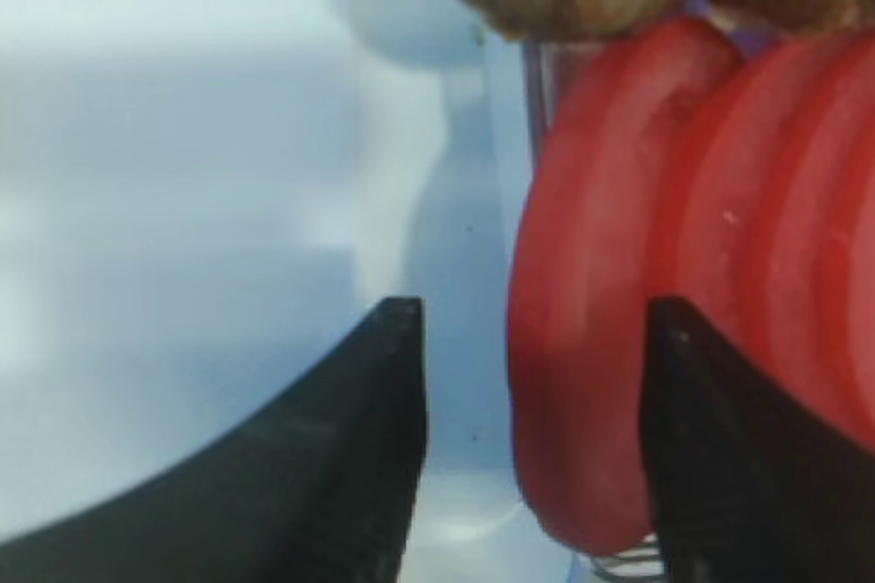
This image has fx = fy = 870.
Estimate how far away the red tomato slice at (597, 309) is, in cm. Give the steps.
Physical size ≈ 7.0 cm
Edge pixels: (554, 535), (651, 31)
Size in pixels = √((651 − 554)² + (535 − 31)²) = 513 px
Distance from the camera = focal length × physical size / size in pixels = 870 × 7.0 / 513 = 11.9 cm
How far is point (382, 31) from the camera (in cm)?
15.9
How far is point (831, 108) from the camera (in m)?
0.129
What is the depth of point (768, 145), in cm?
13.0
